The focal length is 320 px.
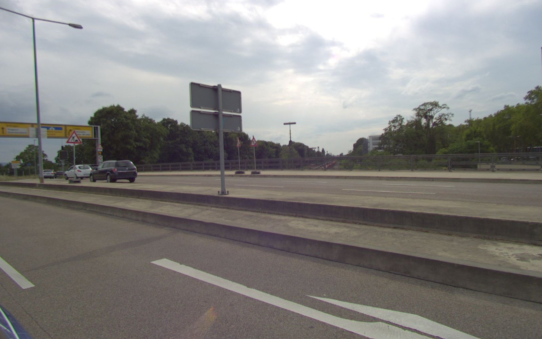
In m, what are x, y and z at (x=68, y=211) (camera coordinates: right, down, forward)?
(-6.86, 1.39, 10.86)

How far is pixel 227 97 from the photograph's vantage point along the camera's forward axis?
9223 millimetres

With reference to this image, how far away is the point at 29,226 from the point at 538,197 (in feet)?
43.9

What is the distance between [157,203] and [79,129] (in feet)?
134

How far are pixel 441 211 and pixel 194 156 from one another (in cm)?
7656

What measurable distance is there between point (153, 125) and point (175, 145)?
738 cm

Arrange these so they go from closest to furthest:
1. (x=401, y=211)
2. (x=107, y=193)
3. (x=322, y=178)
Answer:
(x=401, y=211), (x=107, y=193), (x=322, y=178)

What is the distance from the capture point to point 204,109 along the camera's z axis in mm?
8556

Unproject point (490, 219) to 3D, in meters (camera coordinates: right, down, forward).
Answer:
(3.18, 0.70, 4.80)

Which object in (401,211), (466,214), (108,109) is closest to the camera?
(466,214)

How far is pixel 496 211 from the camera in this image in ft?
17.2

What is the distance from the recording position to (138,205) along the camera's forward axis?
9718 mm

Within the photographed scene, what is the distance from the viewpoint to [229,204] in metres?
8.33

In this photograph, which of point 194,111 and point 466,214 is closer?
point 466,214

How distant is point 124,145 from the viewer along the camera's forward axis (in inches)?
2232

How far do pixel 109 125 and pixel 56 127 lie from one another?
12.7 meters

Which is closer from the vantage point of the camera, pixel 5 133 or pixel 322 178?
pixel 322 178

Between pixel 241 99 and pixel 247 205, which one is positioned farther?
pixel 241 99

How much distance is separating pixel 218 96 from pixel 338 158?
17753 mm

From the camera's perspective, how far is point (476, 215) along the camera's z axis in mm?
4940

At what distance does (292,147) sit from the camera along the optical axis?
41.6 meters

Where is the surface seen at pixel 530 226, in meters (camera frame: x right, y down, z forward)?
(3.49, 0.74, 4.46)

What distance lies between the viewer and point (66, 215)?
983cm
